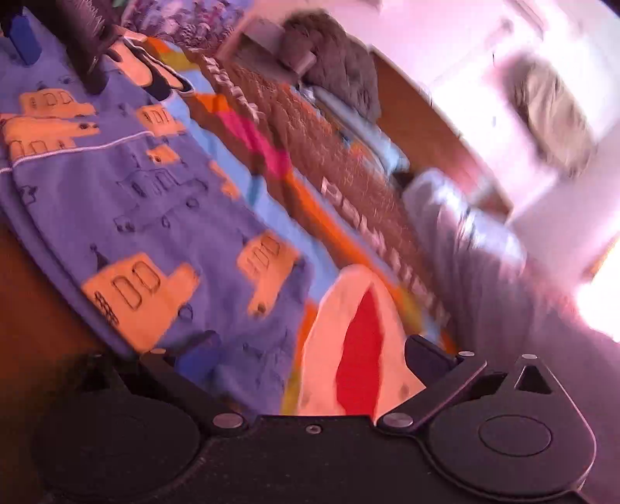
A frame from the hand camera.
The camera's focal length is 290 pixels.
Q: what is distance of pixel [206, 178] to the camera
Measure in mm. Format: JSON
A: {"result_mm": 221}
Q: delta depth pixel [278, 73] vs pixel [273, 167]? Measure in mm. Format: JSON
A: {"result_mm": 838}
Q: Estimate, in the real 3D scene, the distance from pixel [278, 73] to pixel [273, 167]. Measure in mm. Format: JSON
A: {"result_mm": 1190}
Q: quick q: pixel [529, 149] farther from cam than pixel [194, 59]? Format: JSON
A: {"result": true}
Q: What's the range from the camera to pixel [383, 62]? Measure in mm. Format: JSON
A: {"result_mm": 1483}
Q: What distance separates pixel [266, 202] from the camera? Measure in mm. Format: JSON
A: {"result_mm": 299}
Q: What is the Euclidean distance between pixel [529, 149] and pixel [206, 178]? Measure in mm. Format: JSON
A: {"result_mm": 2249}
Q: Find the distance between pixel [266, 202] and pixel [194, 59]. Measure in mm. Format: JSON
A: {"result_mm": 395}
